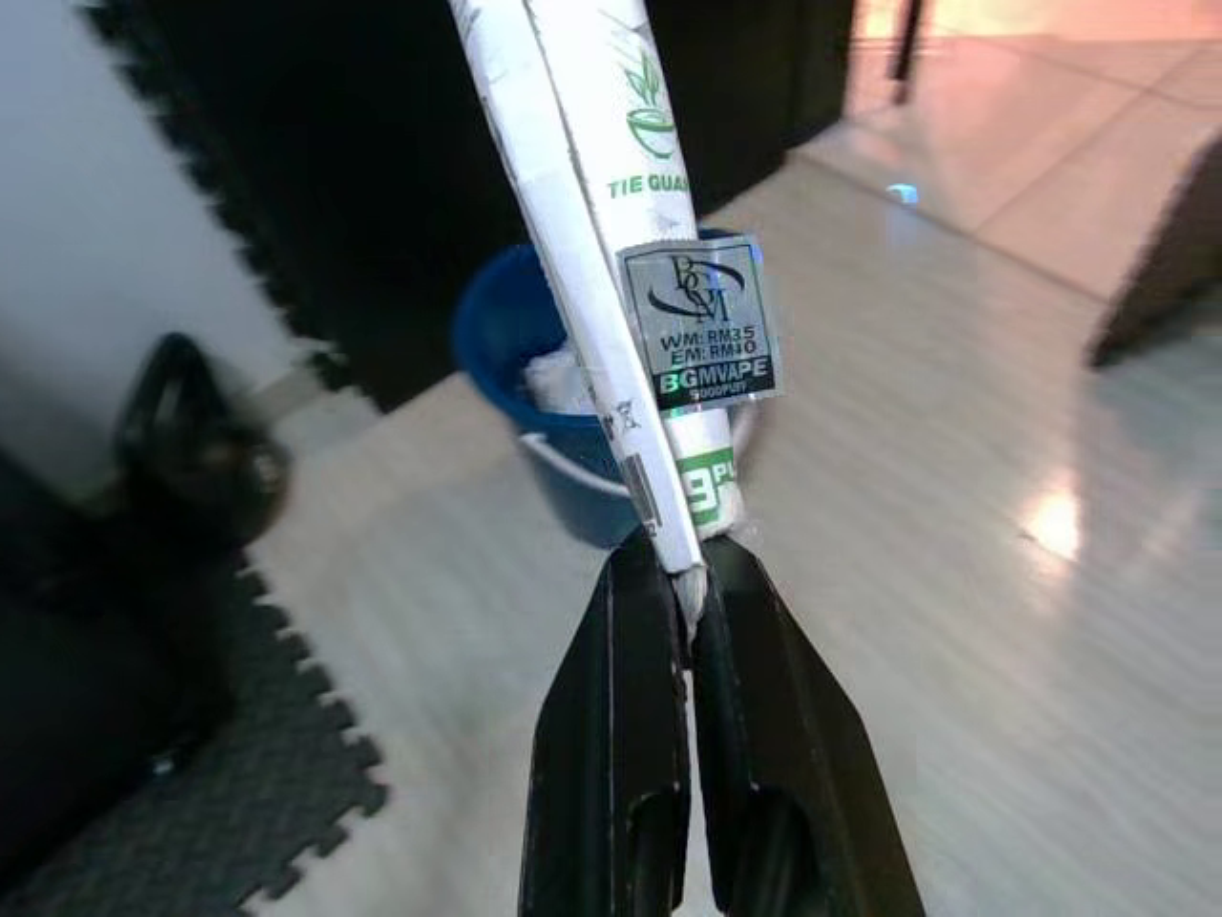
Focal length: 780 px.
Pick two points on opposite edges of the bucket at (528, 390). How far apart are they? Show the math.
Physical size ~ 31.2 cm
Opposite edges: (482, 269), (586, 542)
Size in the image = sqrt((586 - 482)**2 + (542 - 269)**2) = 292 px
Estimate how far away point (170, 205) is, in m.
0.815
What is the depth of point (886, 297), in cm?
103.5
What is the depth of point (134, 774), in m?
0.787
